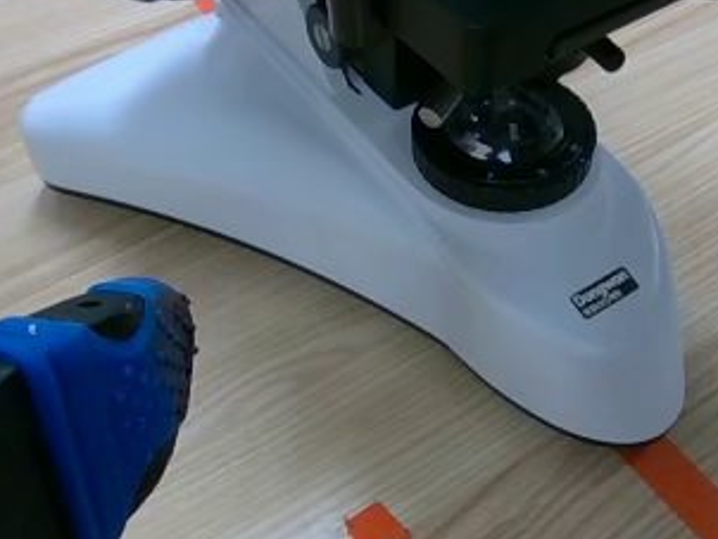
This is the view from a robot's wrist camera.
How much farther off is the spot at [3, 98] than the microscope at [402, 219] (m)? A rough figure will do.
0.16 m more distance.

What's the depth of the spot at [450, 224] in this frame (m)? A rough figure will do.
Depth: 0.32 m.

So which is further, the spot at [619, 435] or the spot at [196, 81]?
The spot at [196, 81], by depth.

Of the two, the spot at [597, 205] and the spot at [645, 172], which is closest to the camera?
The spot at [597, 205] is the nearer one.

